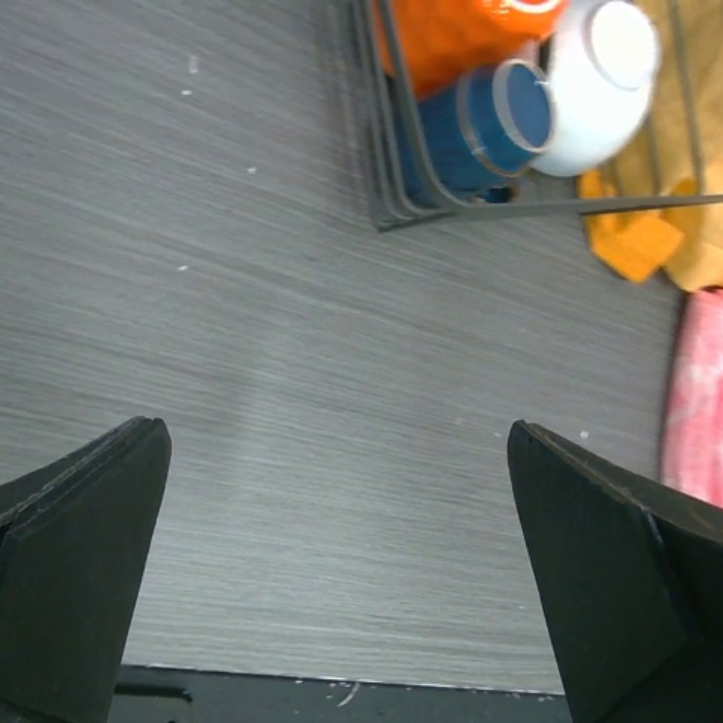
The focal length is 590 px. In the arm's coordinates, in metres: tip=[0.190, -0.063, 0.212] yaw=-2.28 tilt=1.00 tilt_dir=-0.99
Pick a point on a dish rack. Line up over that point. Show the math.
Dish rack: at (384, 98)
Going straight down, the gripper lands at: (199, 419)
Offset right in the image ≈ 0.089 m
Offset up in the image ≈ 0.179 m
Image right, in the arm's axes = (cos(yaw), sin(yaw)) = (cos(-2.28), sin(-2.28)) = (-0.651, -0.759)
Image up, in the arm's axes = (-sin(yaw), cos(yaw)) = (0.759, -0.651)
Move = offset right × image right + offset up × image up = 0.089 × (-0.651, -0.759) + 0.179 × (0.759, -0.651) = (0.078, -0.184) m
Goal = tip + move = (0.190, -0.063) + (0.078, -0.184) = (0.268, -0.247) m
Distance to move = √(0.078² + (-0.184)²) = 0.200 m
Lined up before moving (within 0.02 m)? 0.200 ≥ 0.02, so no
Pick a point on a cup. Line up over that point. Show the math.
Cup: at (488, 124)
Going straight down, the gripper lands at: (199, 419)
Offset right in the image ≈ 0.123 m
Offset up in the image ≈ 0.149 m
Image right, in the arm's axes = (cos(yaw), sin(yaw)) = (cos(-2.28), sin(-2.28)) = (-0.651, -0.759)
Image up, in the arm's axes = (-sin(yaw), cos(yaw)) = (0.759, -0.651)
Move = offset right × image right + offset up × image up = 0.123 × (-0.651, -0.759) + 0.149 × (0.759, -0.651) = (0.033, -0.190) m
Goal = tip + move = (0.190, -0.063) + (0.033, -0.190) = (0.223, -0.253) m
Distance to move = √(0.033² + (-0.190)²) = 0.193 m
Lined up before moving (within 0.02 m)? 0.193 ≥ 0.02, so no
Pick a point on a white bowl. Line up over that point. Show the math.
White bowl: at (606, 45)
Going straight down, the gripper lands at: (199, 419)
Offset right in the image ≈ 0.218 m
Offset up in the image ≈ 0.221 m
Image right, in the arm's axes = (cos(yaw), sin(yaw)) = (cos(-2.28), sin(-2.28)) = (-0.651, -0.759)
Image up, in the arm's axes = (-sin(yaw), cos(yaw)) = (0.759, -0.651)
Move = offset right × image right + offset up × image up = 0.218 × (-0.651, -0.759) + 0.221 × (0.759, -0.651) = (0.026, -0.309) m
Goal = tip + move = (0.190, -0.063) + (0.026, -0.309) = (0.216, -0.372) m
Distance to move = √(0.026² + (-0.309)²) = 0.310 m
Lined up before moving (within 0.02 m)? 0.310 ≥ 0.02, so no
